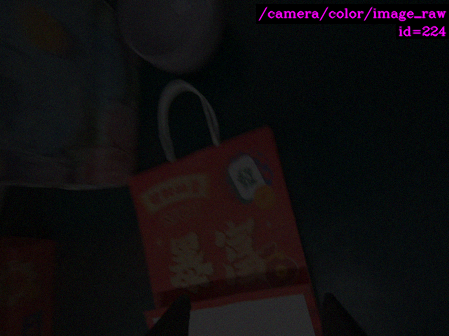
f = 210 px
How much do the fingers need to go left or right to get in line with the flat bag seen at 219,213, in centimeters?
4.2 cm to the left
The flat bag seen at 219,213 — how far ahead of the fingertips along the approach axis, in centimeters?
16.1 cm
